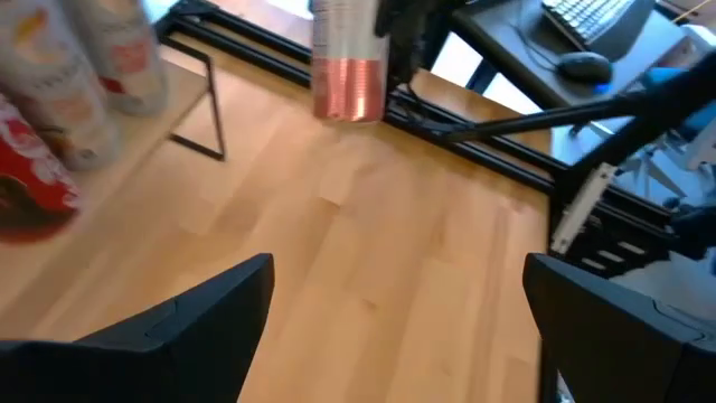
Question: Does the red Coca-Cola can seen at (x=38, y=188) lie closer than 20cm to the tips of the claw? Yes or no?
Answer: No

